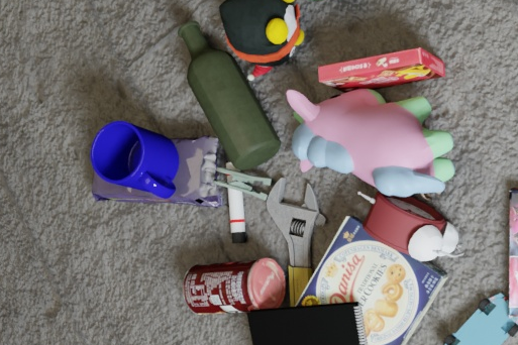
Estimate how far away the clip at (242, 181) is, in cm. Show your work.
Opposite edges: (215, 173), (271, 186)
True span: about 7.7 cm
Span in the image = sqrt((271 - 215)^2 + (186 - 173)^2) = 57 px
Focal length: about 930 px
Depth = focal length * true span / span in the image = 930 * 7.7 / 57 = 125.6 cm
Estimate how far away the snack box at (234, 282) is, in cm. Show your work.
Opposite edges: (183, 292), (285, 281)
True span: about 13.6 cm
Span in the image = sqrt((285 - 183)^2 + (292 - 281)^2) = 103 px
Depth = focal length * true span / span in the image = 930 * 13.6 / 103 = 122.8 cm
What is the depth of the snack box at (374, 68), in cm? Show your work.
Opposite edges: (320, 82), (441, 60)
True span: about 15.0 cm
Span in the image = sqrt((441 - 320)^2 + (82 - 60)^2) = 123 px
Depth = focal length * true span / span in the image = 930 * 15.0 / 123 = 113.4 cm
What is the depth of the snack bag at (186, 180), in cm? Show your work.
Opposite edges: (91, 190), (222, 190)
True span: about 18.1 cm
Span in the image = 222 - 91 = 131 px
Depth = focal length * true span / span in the image = 930 * 18.1 / 131 = 128.5 cm
